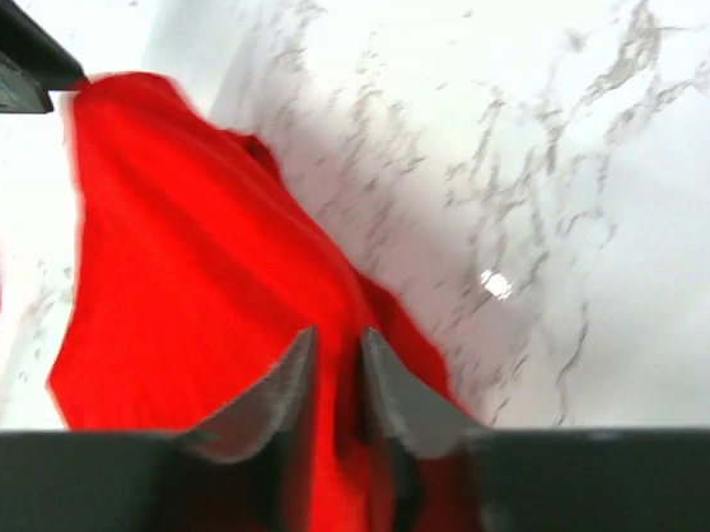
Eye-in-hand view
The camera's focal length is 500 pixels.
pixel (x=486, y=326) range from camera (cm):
19.5
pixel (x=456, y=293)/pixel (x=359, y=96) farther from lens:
pixel (x=359, y=96)
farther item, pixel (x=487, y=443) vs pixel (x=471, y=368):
pixel (x=471, y=368)
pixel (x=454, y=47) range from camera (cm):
21.4
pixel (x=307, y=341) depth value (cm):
13.5
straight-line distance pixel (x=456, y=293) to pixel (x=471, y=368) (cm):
3.1
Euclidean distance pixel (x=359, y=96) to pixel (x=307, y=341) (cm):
15.1
